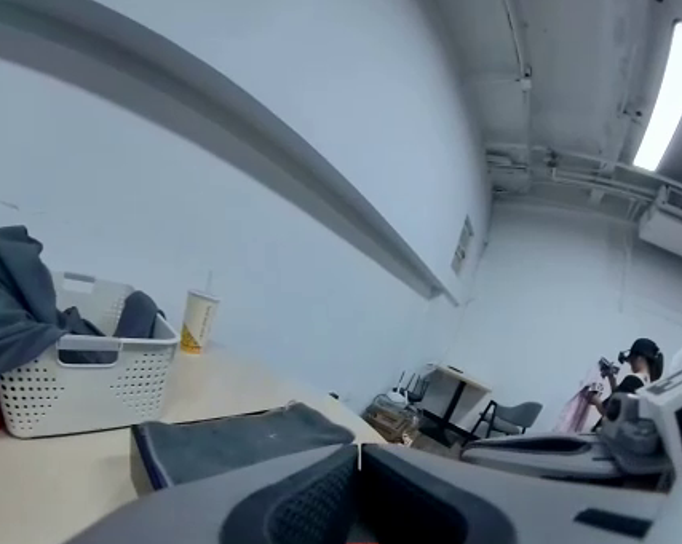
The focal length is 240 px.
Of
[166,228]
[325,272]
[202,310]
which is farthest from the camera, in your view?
[325,272]

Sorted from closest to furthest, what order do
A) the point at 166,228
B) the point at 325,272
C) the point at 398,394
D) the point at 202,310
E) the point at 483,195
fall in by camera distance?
the point at 202,310 → the point at 166,228 → the point at 325,272 → the point at 398,394 → the point at 483,195

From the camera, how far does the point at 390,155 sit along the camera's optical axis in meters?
1.158

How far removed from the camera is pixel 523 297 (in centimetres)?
233.3

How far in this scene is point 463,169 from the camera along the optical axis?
1.911 meters

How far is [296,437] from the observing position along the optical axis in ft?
0.855

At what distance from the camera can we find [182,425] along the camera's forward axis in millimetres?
209

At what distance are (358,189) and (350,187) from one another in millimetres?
36

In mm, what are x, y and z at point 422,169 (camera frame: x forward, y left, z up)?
(1410, -479, 633)

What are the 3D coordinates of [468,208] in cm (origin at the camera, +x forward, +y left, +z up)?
(218.1, -121.2, 65.7)

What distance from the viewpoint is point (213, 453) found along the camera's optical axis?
18.4 centimetres

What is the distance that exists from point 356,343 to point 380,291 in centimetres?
38.9

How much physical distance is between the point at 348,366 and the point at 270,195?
113.0 cm

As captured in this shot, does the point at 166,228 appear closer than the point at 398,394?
Yes

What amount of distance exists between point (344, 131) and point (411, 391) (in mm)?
2196

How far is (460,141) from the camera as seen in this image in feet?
5.793

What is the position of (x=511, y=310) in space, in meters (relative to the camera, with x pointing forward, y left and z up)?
(2.361, -1.951, -0.365)

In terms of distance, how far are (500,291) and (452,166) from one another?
1.640 metres

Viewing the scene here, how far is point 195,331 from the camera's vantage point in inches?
21.67

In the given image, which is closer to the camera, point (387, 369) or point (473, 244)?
point (387, 369)

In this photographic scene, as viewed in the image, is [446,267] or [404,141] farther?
[446,267]

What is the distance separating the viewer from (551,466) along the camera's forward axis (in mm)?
76

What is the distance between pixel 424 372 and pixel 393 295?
1348 mm
